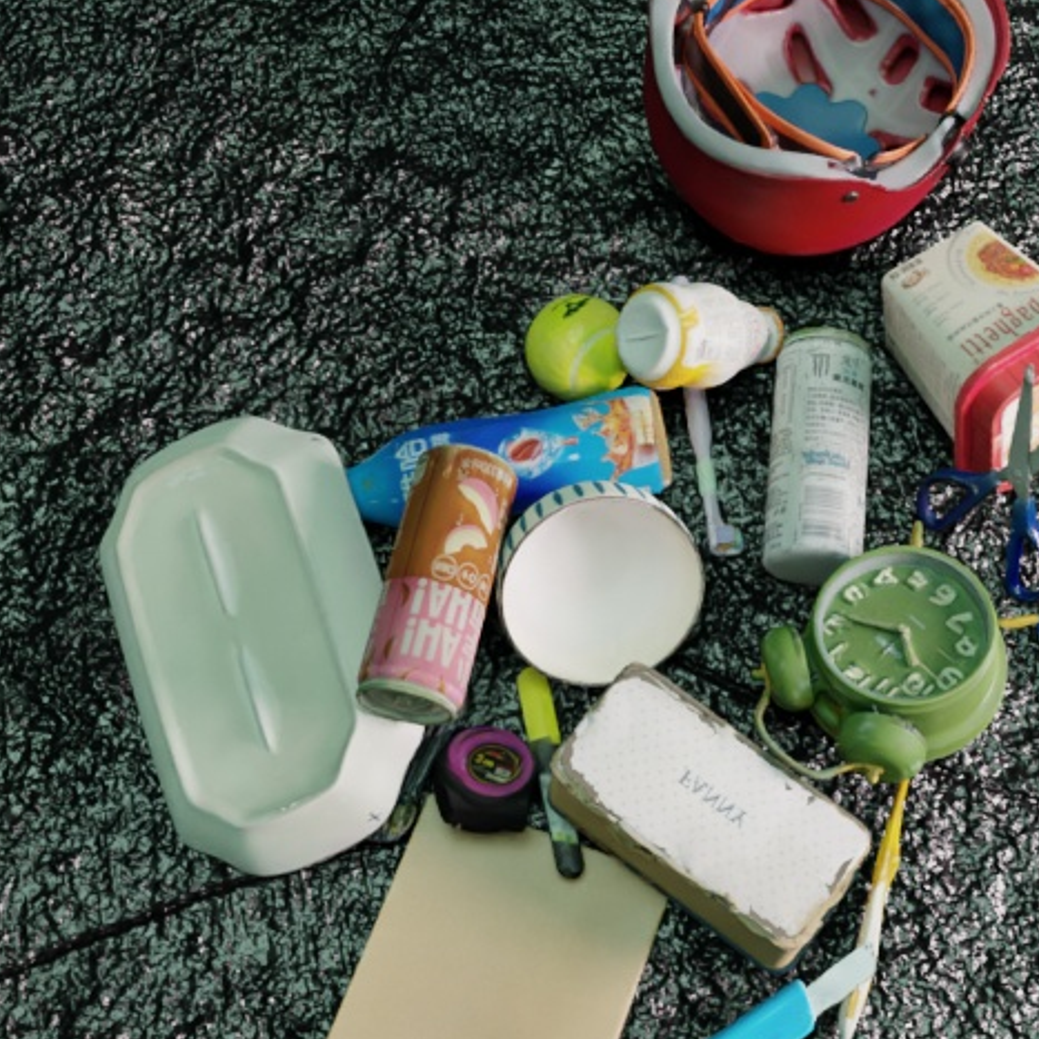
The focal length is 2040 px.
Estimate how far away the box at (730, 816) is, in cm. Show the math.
Opposite edges: (578, 722), (833, 908)
Physical span ≈ 17.1 cm
Span in pixels = √((833 − 578)² + (908 − 722)²) = 316 px
Distance from the camera = focal length × physical span / span in pixels = 2040 × 17.1 / 316 = 110.4 cm
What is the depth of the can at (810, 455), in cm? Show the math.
Opposite edges: (825, 326), (810, 585)
Physical span ≈ 15.3 cm
Span in pixels = √((825 − 810)² + (585 − 326)²) = 259 px
Distance from the camera = focal length × physical span / span in pixels = 2040 × 15.3 / 259 = 120.5 cm
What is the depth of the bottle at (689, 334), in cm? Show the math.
Opposite edges: (614, 334), (784, 334)
Physical span ≈ 10.1 cm
Span in pixels = 784 − 614 = 170 px
Distance from the camera = focal length × physical span / span in pixels = 2040 × 10.1 / 170 = 121.2 cm
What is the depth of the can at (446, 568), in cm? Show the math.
Opposite edges: (469, 445), (405, 723)
Physical span ≈ 15.5 cm
Span in pixels = √((469 − 405)² + (723 − 445)²) = 285 px
Distance from the camera = focal length × physical span / span in pixels = 2040 × 15.5 / 285 = 110.9 cm
